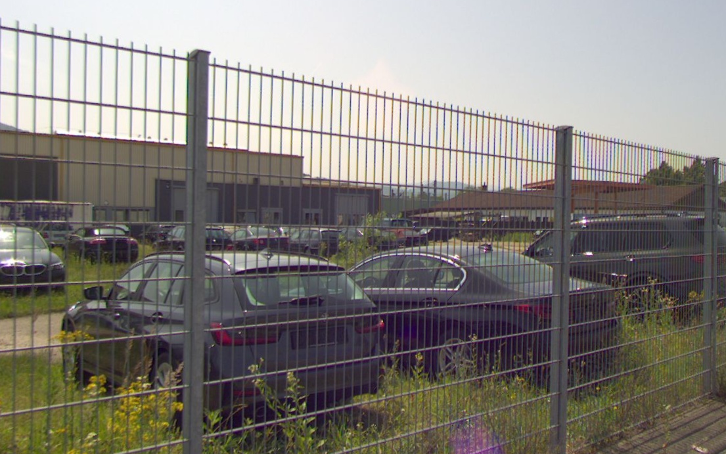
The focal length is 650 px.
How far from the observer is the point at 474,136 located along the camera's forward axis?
138 inches

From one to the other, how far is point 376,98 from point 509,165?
1.06m

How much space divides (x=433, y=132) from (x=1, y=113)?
1.94 m

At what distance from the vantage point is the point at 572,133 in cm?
409

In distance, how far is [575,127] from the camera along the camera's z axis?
4083 mm

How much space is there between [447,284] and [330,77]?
119 centimetres

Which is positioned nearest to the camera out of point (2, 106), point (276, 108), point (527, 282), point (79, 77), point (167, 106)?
point (2, 106)

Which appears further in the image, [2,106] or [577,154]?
[577,154]

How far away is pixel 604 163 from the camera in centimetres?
435

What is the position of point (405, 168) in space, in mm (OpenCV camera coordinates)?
(205, -275, 3169)

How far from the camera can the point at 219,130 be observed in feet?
8.31

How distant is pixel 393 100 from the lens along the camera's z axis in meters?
3.09

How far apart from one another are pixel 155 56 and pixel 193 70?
16 cm

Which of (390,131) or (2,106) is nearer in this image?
(2,106)

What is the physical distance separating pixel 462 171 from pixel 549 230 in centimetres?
91

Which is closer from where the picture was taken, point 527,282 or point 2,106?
point 2,106

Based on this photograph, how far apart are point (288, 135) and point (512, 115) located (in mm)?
1467

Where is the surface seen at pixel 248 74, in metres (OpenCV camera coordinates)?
(-0.45, -0.58, 2.60)

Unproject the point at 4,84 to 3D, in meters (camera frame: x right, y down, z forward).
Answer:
(-1.15, -0.44, 2.11)

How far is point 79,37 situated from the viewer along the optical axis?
223cm

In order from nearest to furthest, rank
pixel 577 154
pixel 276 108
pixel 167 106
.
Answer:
pixel 167 106 → pixel 276 108 → pixel 577 154

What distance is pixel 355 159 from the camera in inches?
117

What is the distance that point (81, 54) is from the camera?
224cm
